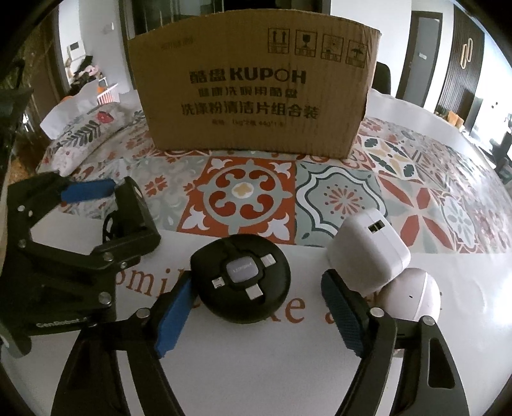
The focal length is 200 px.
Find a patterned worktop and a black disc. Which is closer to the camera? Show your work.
Patterned worktop: at (336, 198), depth ≈ 16.7 cm
Black disc: at (241, 281), depth ≈ 9.8 cm
Comparison: 9.8 < 16.7
Answer: black disc
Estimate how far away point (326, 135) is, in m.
0.175
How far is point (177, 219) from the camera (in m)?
0.154
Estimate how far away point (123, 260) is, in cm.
9.4
